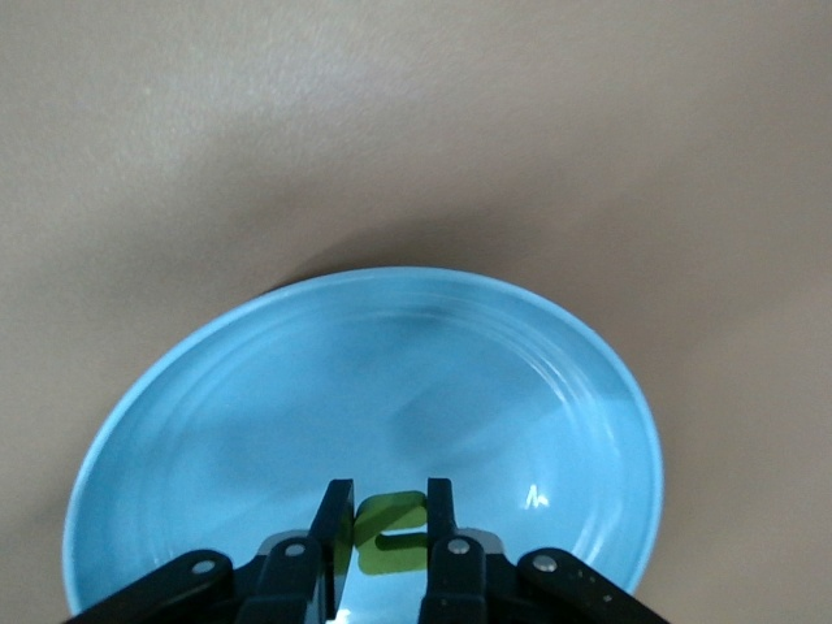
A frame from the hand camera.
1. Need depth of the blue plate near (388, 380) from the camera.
16.9 cm
